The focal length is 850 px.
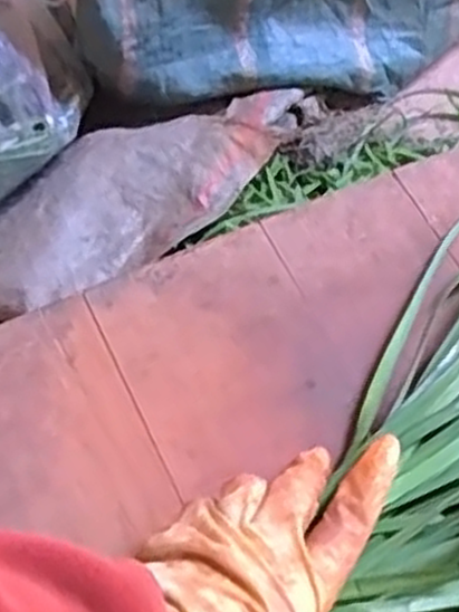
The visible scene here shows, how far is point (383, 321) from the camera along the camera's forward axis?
46.5 centimetres

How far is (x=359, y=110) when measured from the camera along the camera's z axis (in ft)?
3.169

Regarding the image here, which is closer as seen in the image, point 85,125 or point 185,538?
point 185,538

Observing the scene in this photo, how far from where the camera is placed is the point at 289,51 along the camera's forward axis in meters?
0.904

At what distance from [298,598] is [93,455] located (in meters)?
0.137

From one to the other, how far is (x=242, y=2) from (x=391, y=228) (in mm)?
454

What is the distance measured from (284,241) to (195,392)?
10.5cm

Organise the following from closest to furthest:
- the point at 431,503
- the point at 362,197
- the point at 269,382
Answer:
the point at 431,503
the point at 269,382
the point at 362,197

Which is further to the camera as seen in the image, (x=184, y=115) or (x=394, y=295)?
(x=184, y=115)

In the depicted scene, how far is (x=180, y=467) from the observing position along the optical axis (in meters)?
0.429

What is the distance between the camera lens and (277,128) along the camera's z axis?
2.889 feet

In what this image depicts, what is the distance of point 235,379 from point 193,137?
46.2cm

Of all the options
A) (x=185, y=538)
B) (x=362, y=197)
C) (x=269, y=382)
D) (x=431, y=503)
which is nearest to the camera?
(x=185, y=538)

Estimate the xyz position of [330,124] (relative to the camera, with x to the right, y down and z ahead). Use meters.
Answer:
(0.111, -0.201, 0.925)

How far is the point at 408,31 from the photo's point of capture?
0.950 meters

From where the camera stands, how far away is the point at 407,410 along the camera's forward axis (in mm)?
414

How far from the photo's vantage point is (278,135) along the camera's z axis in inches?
34.49

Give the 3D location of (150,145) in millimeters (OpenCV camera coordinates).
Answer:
(-80, -163, 860)

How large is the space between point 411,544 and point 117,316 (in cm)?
19.3

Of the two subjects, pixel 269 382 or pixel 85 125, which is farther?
pixel 85 125

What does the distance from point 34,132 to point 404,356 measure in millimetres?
488

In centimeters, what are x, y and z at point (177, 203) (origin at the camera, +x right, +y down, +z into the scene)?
(-4.9, -9.7, 80.9)

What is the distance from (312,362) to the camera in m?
0.456
